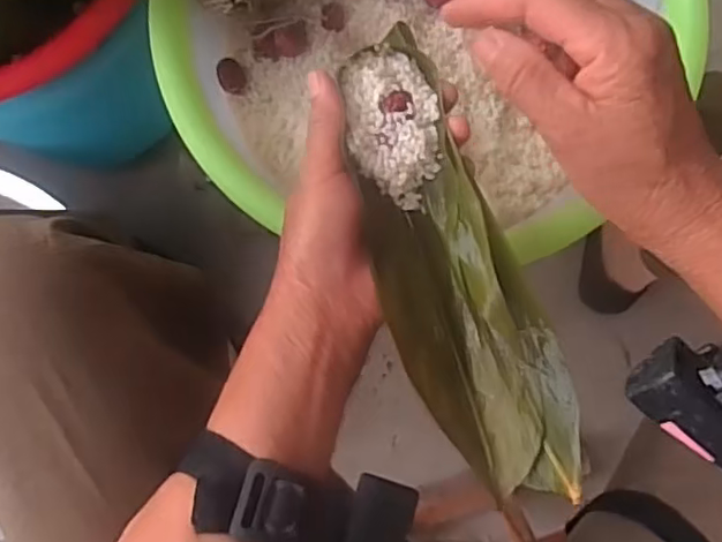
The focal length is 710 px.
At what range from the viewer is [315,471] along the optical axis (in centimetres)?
32.3

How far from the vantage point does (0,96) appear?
1.676ft

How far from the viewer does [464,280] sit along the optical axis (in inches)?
13.84

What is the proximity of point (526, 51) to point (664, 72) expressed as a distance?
5.5 cm

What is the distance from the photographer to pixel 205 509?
0.983 ft

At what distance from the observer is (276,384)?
0.327 meters

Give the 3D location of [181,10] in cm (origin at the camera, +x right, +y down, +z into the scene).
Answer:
(-12.6, -18.3, 49.7)

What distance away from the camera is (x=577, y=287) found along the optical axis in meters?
0.840

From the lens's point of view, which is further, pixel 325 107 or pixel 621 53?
pixel 325 107

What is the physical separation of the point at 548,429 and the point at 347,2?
37.1 centimetres

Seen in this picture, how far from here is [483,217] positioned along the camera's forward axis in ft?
1.140

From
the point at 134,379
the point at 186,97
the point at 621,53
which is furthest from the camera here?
the point at 186,97

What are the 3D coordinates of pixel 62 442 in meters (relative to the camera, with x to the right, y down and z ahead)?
(-0.135, 0.078, 0.321)

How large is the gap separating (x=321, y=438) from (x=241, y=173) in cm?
22.1

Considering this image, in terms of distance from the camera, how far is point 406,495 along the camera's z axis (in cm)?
33.5

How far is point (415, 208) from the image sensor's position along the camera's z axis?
380mm

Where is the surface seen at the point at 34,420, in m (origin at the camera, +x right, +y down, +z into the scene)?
(-0.147, 0.067, 0.317)

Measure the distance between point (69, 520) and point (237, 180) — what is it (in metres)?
0.239

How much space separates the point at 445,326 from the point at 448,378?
0.027 metres

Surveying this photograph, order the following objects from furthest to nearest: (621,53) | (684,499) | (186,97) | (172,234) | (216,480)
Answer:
1. (172,234)
2. (186,97)
3. (684,499)
4. (216,480)
5. (621,53)

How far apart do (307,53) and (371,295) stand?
0.868ft

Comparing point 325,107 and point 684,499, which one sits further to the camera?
point 684,499

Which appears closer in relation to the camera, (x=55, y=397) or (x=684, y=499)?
(x=55, y=397)
